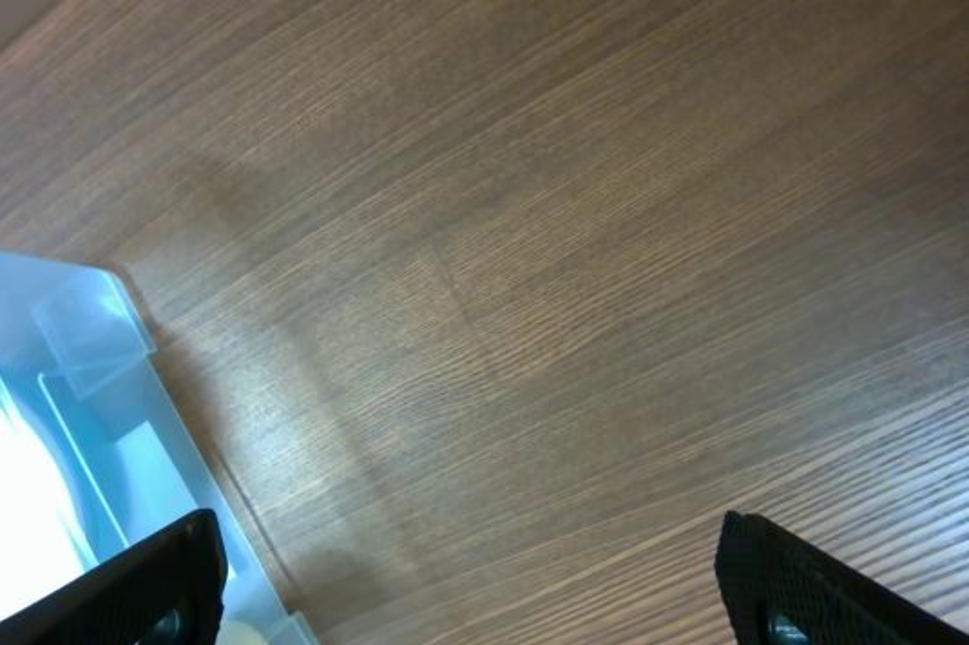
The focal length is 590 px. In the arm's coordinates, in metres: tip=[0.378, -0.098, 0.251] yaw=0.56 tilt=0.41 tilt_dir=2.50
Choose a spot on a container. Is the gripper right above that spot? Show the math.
Container: at (26, 323)
Where the gripper would land: (555, 364)
Gap right in the image ≈ -0.278 m
Gap up in the image ≈ 0.025 m
Image right, in the arm's axes = (cos(yaw), sin(yaw)) = (cos(0.56), sin(0.56)) = (0.847, 0.531)
Image up, in the arm's axes = (-sin(yaw), cos(yaw)) = (-0.531, 0.847)
Move = gap right × image right + gap up × image up = -0.278 × (0.847, 0.531) + 0.025 × (-0.531, 0.847) = (-0.249, -0.126) m
Target = tip + move = (0.378, -0.098) + (-0.249, -0.126) = (0.129, -0.224) m
Length of the move = √((-0.249)² + (-0.126)²) = 0.279 m
Lined up (within 0.02 m)? 0.279 ≥ 0.02, so no
